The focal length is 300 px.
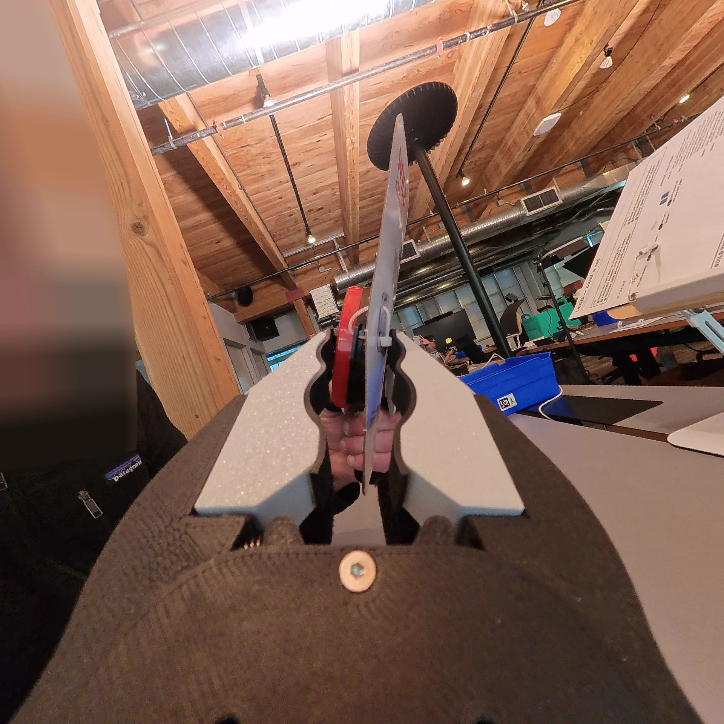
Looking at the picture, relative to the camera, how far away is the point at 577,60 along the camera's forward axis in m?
3.007

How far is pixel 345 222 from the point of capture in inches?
173.03

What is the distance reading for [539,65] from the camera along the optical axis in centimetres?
323.6

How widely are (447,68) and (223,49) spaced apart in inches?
95.50

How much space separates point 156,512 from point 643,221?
620mm

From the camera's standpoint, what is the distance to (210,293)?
476.5 centimetres

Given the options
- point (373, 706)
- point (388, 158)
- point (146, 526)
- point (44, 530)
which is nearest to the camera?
point (373, 706)

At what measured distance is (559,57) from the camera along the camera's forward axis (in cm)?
314.0

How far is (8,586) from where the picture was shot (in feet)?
0.716

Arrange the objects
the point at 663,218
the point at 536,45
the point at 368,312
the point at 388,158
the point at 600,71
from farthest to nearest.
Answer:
1. the point at 600,71
2. the point at 536,45
3. the point at 388,158
4. the point at 663,218
5. the point at 368,312

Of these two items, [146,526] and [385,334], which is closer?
[146,526]

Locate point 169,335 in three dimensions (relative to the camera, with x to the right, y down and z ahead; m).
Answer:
(-0.564, -0.077, 0.890)

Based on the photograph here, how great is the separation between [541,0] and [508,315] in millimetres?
2540

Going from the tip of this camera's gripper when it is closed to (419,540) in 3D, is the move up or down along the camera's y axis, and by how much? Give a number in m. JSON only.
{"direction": "down", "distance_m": 0.048}

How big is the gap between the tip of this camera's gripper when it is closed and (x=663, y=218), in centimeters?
49.4

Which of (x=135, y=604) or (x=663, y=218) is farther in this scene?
(x=663, y=218)

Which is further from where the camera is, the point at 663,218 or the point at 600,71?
the point at 600,71

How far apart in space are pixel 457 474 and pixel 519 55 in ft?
14.940

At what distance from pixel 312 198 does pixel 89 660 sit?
447.9 centimetres

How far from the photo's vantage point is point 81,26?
94.6 centimetres

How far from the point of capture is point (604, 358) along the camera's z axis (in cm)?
353.5

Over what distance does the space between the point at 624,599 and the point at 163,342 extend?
104.9 cm

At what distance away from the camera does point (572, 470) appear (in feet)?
1.276

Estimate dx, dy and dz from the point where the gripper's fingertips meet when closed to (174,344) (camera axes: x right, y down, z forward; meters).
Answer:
(-0.549, -0.038, 0.736)

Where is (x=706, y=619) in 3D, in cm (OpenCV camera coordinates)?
(20.3, 15.2, 17.9)

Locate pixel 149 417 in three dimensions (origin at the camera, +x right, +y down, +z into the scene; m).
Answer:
(-0.273, 0.071, 0.389)

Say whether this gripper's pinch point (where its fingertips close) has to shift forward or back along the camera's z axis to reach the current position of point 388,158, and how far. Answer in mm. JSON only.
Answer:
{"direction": "forward", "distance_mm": 1228}
